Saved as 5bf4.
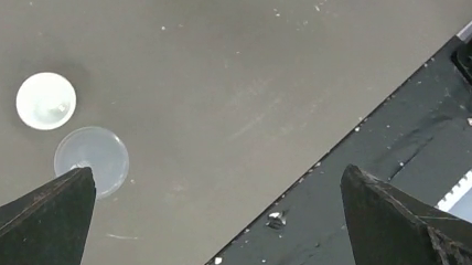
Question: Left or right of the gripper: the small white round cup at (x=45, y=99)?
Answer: left

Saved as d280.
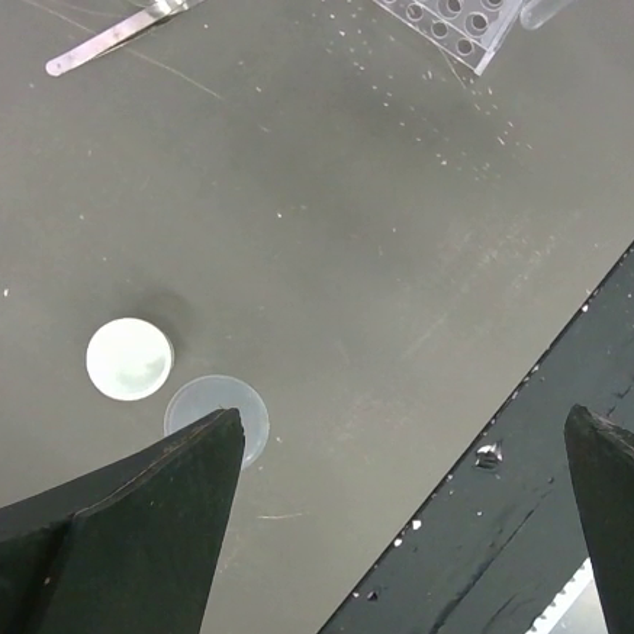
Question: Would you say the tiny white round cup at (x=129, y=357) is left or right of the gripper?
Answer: left

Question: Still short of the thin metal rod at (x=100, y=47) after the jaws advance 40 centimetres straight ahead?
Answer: no

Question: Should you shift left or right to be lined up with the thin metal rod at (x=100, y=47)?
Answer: left

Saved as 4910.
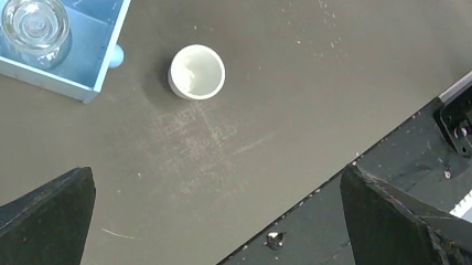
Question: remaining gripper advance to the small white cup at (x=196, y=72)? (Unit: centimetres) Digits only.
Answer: 19.4

